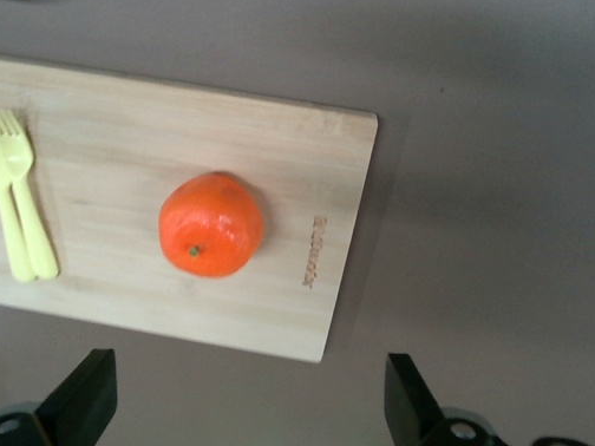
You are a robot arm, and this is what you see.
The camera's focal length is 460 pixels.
what is distance of pixel <195, 142> to the camera
Measure in metres. Number only.
0.336
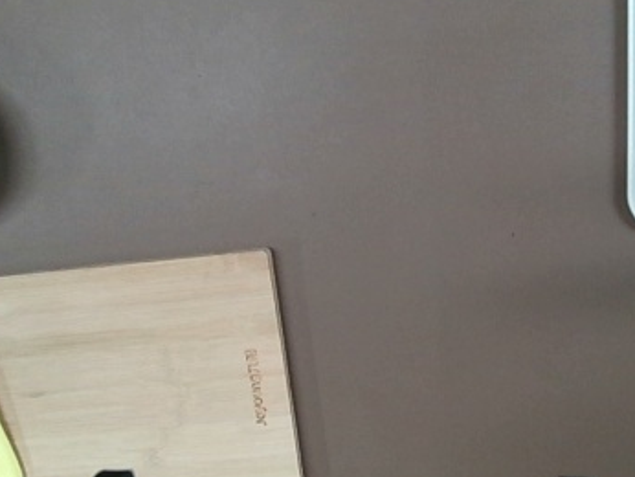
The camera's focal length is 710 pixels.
what is distance of pixel <43, 77> to the camera
Measure in metres. Number only.
0.612
